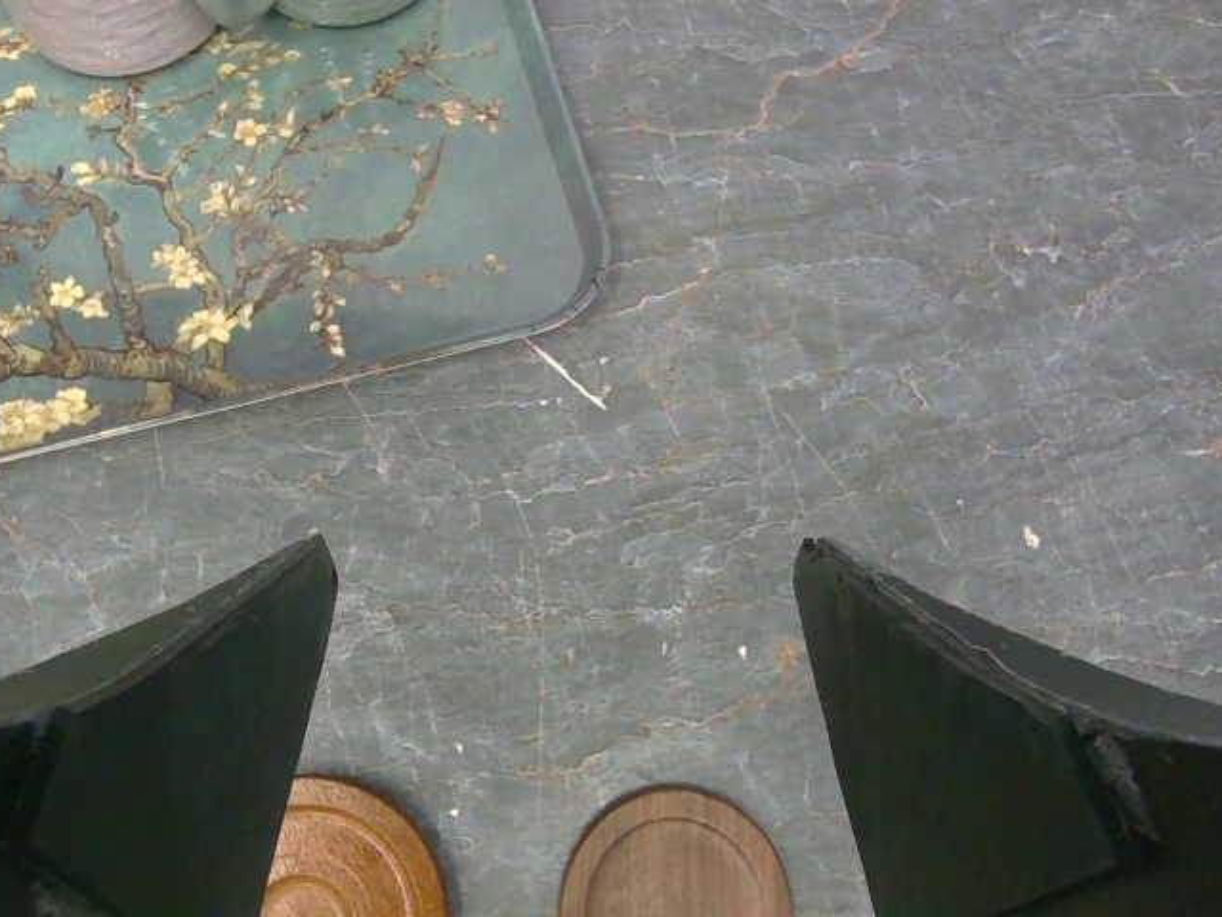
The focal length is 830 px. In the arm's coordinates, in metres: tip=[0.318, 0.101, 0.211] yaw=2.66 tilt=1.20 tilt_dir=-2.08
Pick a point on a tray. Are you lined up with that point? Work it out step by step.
Tray: at (94, 258)
Going straight down, the gripper lands at: (539, 653)
Offset right in the picture: about -0.204 m
Offset up in the picture: about 0.173 m
Picture right, in the arm's axes = (cos(yaw), sin(yaw)) = (cos(2.66), sin(2.66)) = (-0.886, 0.463)
Picture up, in the arm's axes = (-sin(yaw), cos(yaw)) = (-0.463, -0.886)
Move = offset right * picture right + offset up * picture up = -0.204 * (-0.886, 0.463) + 0.173 * (-0.463, -0.886) = (0.101, -0.248) m
Target = tip + move = (0.318, 0.101) + (0.101, -0.248) = (0.419, -0.147) m
Length of the move = sqrt(0.101^2 + (-0.248)^2) = 0.268 m
Lined up (within 0.02 m)? 0.268 >= 0.02, so no
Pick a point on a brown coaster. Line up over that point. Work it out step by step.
Brown coaster: at (673, 858)
Going straight down, the gripper lands at: (539, 653)
Offset right in the picture: about 0.052 m
Offset up in the picture: about -0.079 m
Picture right, in the arm's axes = (cos(yaw), sin(yaw)) = (cos(2.66), sin(2.66)) = (-0.886, 0.463)
Picture up, in the arm's axes = (-sin(yaw), cos(yaw)) = (-0.463, -0.886)
Move = offset right * picture right + offset up * picture up = 0.052 * (-0.886, 0.463) + (-0.079) * (-0.463, -0.886) = (-0.009, 0.094) m
Target = tip + move = (0.318, 0.101) + (-0.009, 0.094) = (0.309, 0.195) m
Length of the move = sqrt((-0.009)^2 + 0.094^2) = 0.094 m
Already lined up (within 0.02 m)? 0.094 >= 0.02, so no
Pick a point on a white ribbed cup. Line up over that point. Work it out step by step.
White ribbed cup: at (100, 37)
Going straight down, the gripper lands at: (539, 653)
Offset right in the picture: about -0.205 m
Offset up in the picture: about 0.271 m
Picture right, in the arm's axes = (cos(yaw), sin(yaw)) = (cos(2.66), sin(2.66)) = (-0.886, 0.463)
Picture up, in the arm's axes = (-sin(yaw), cos(yaw)) = (-0.463, -0.886)
Move = offset right * picture right + offset up * picture up = -0.205 * (-0.886, 0.463) + 0.271 * (-0.463, -0.886) = (0.056, -0.335) m
Target = tip + move = (0.318, 0.101) + (0.056, -0.335) = (0.374, -0.234) m
Length of the move = sqrt(0.056^2 + (-0.335)^2) = 0.340 m
Already lined up (within 0.02 m)? 0.340 >= 0.02, so no
